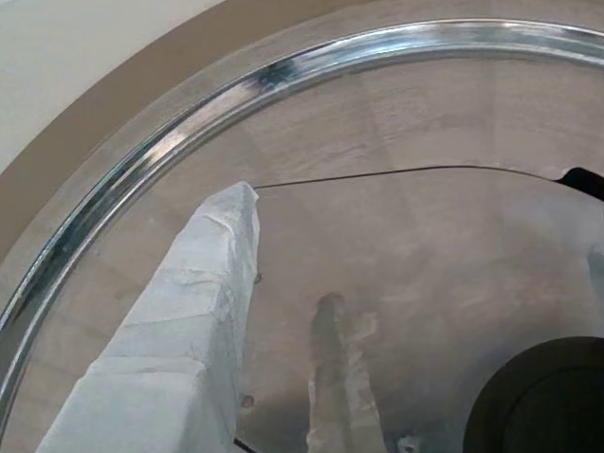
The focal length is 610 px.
**Tell me whether the black knob at (583, 441) is closer to the camera than the lid at (393, 137).
A) Yes
B) No**
A)

**So how far away from us is the spot at (130, 188) in this picture?
A) 11 cm
B) 19 cm**
B)

**What is the distance between the camera and the spot at (50, 56)?
A) 12 cm
B) 23 cm**
B)

**Is the spot at (39, 355) less than 40 cm from the camera?
A) Yes
B) No**
A)

**how far away is the spot at (291, 177) from the camera in this shot
A) 11 cm
B) 18 cm
C) 7 cm**
B)

**Measure the spot at (130, 188) to the black knob at (583, 441), straight line.
A) 8 cm
B) 14 cm**
B)

**I'd like the distance from the camera to the spot at (338, 129).
A) 4 cm
B) 36 cm
C) 9 cm
D) 18 cm**
D)

